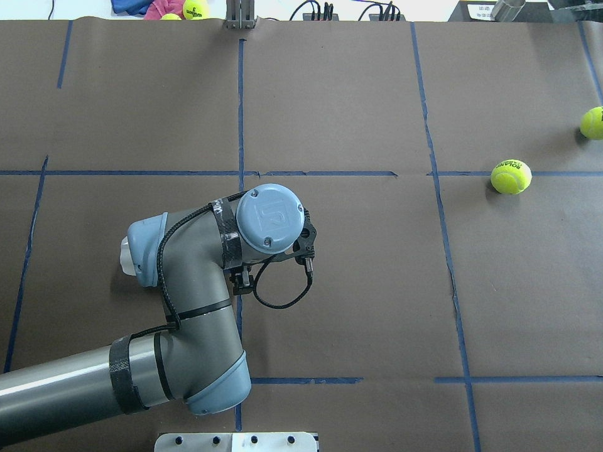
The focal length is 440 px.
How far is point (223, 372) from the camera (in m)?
0.460
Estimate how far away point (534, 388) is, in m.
0.759
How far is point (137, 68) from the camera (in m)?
0.987
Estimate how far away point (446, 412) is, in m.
0.740
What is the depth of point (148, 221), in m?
0.481
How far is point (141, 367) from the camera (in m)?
0.456
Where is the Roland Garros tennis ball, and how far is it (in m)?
(509, 176), 0.836 m
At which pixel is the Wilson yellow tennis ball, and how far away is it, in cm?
(598, 122), 89.0 cm
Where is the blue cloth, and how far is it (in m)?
(120, 7), 1.176 m
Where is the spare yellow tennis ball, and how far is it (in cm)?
(193, 9), 112.3 cm
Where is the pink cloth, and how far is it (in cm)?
(159, 8), 115.8 cm
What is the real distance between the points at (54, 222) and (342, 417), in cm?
64.0
